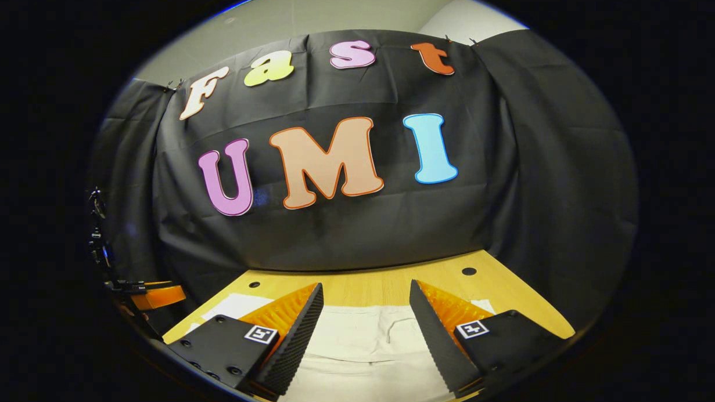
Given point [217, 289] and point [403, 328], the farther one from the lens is point [217, 289].
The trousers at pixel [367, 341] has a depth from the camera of 324 millimetres.
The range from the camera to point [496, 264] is 511 millimetres.
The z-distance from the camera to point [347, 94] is 584 millimetres.
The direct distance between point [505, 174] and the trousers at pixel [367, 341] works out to 846 millimetres.
